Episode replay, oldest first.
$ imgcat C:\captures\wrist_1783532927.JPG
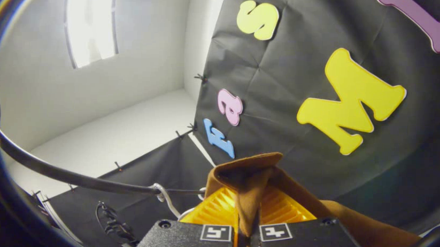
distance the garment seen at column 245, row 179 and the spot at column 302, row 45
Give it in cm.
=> 60.2 cm
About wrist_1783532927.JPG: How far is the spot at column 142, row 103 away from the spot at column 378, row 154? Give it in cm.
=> 274.2 cm
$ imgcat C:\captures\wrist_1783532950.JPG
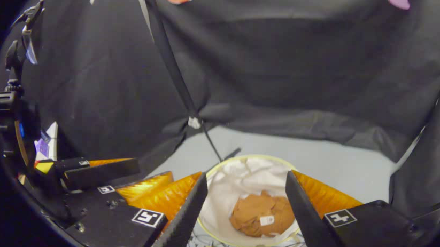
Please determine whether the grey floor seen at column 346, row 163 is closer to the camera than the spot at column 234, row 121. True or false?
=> true
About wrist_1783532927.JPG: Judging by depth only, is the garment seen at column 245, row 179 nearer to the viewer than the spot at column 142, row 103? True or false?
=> true
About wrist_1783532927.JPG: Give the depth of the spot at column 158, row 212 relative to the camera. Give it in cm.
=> 119.1 cm
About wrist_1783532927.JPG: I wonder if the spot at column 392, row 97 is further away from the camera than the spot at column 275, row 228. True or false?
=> true
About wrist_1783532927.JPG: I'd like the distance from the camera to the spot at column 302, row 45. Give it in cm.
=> 51.1 cm
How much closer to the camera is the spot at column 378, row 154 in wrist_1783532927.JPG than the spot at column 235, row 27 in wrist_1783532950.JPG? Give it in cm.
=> 30.1 cm
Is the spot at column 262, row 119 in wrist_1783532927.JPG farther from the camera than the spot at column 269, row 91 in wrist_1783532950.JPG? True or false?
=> false
